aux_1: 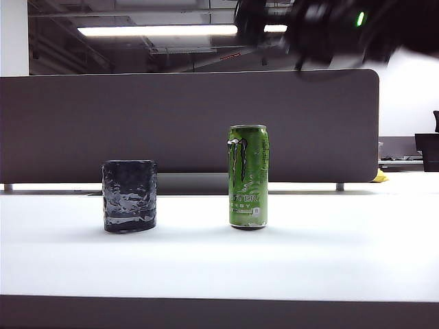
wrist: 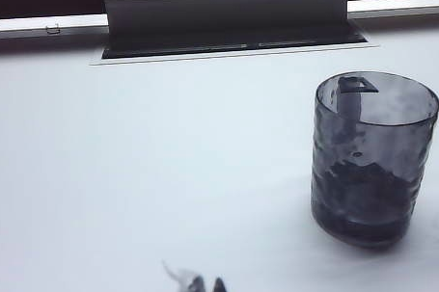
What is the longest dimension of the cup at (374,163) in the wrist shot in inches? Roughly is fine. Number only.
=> 5
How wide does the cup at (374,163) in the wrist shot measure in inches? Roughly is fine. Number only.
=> 3
